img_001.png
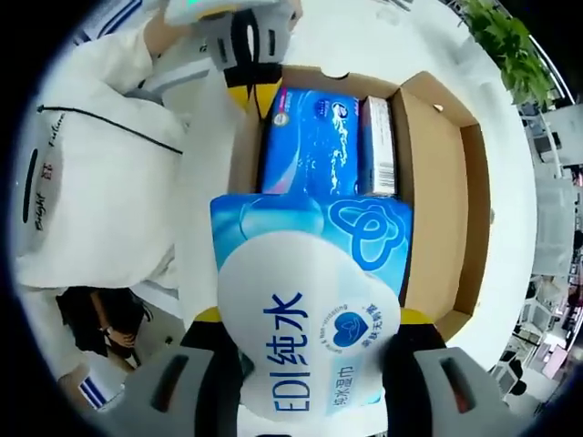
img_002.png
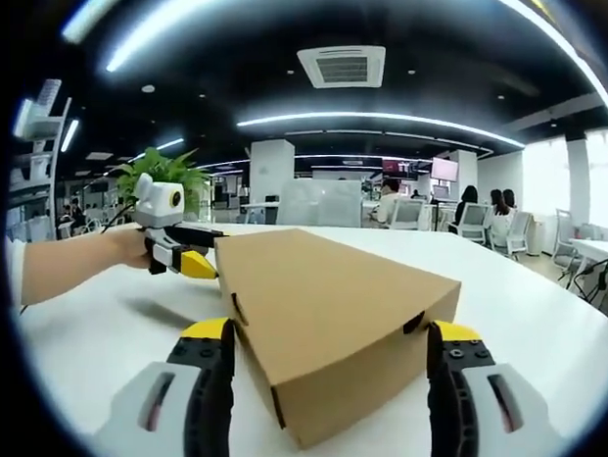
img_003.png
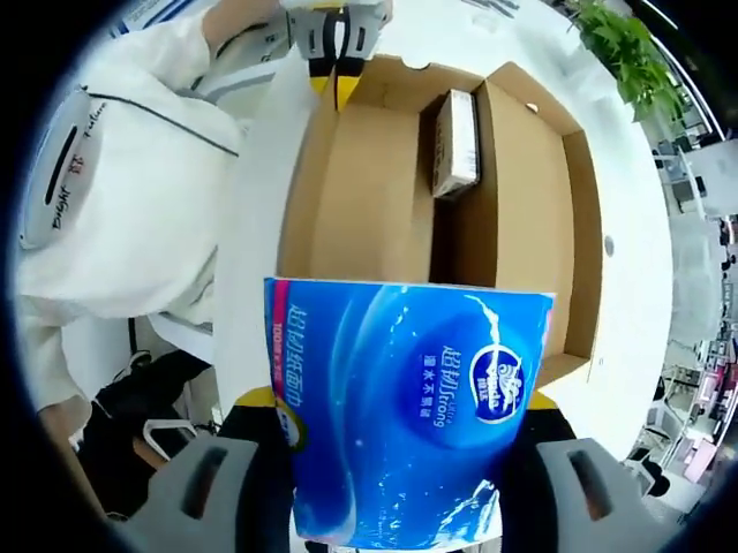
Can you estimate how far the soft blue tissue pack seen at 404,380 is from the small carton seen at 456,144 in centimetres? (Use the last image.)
21.3 centimeters
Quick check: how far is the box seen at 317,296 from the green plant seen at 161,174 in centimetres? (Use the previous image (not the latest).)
64.9 centimeters
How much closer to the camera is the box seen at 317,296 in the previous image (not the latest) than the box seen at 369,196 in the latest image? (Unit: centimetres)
12.8 centimeters
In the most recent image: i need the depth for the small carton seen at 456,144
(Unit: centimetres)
19.5 centimeters
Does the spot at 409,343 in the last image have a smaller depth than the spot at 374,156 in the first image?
Yes
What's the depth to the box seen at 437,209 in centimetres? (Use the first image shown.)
17.9 centimeters
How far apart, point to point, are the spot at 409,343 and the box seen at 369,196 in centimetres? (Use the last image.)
21.9 centimeters
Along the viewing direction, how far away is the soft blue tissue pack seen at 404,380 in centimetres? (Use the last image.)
6.0 centimeters
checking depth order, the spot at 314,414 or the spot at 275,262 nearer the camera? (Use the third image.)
The spot at 314,414
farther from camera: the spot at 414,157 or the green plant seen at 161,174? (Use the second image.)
The spot at 414,157
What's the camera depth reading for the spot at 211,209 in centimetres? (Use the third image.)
23.5 centimeters
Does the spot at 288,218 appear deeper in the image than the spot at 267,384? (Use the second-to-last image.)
Yes
